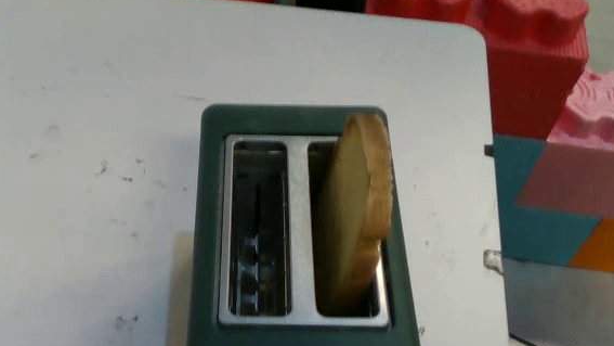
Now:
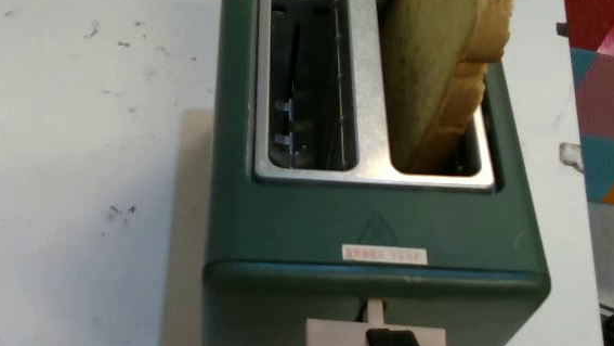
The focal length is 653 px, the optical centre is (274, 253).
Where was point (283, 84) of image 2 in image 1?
[250, 224]
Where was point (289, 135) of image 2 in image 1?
[255, 265]
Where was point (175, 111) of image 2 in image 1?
[170, 234]
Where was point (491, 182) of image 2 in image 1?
[386, 321]
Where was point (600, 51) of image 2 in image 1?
[549, 140]
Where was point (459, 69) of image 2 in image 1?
[359, 245]
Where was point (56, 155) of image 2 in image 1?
[74, 276]
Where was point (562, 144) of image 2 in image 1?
[486, 251]
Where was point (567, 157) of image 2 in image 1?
[490, 262]
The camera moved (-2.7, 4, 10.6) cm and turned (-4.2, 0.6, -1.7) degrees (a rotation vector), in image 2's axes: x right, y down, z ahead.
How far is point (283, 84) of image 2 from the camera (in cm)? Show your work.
Match in image 1: (250, 224)
Lens distortion: small
Without the rotation = (250, 224) rotated by (4.2, -0.6, 1.7) degrees = (245, 175)
Shift in y = 175 − 84 = 91 px
Pixels from centre = 175 − 253 = -78 px
Depth = (focal length × move down − pixels from centre × move ahead) / shift = (653 × 4 − (-78) × 10.6) / 91 = (2612 − (-826.8)) / 91 = 3438.8 / 91 = 37.8 cm
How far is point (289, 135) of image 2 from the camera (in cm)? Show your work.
Match in image 1: (255, 265)
Lens distortion: small
Without the rotation = (255, 265) rotated by (4.2, -0.6, 1.7) degrees = (248, 216)
Shift in y = 216 − 135 = 81 px
Pixels from centre = 216 − 253 = -37 px
Depth = (focal length × move down − pixels from centre × move ahead) / shift = (653 × 4 − (-37) × 10.6) / 81 = (2612 − (-392.2)) / 81 = 3004.2 / 81 = 37.1 cm
